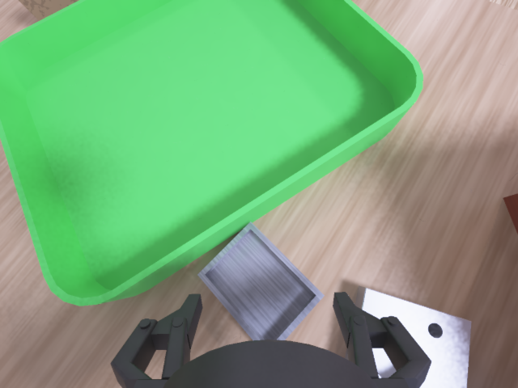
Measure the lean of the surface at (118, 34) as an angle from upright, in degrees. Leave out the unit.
89

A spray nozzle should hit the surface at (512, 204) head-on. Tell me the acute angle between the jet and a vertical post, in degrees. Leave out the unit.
90

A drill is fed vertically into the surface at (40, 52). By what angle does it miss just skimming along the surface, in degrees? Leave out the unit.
0

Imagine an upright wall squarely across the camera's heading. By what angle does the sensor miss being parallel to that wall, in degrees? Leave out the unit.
73

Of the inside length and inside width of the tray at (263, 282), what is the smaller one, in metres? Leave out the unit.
0.04

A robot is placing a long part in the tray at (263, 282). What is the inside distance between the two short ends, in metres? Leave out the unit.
0.06

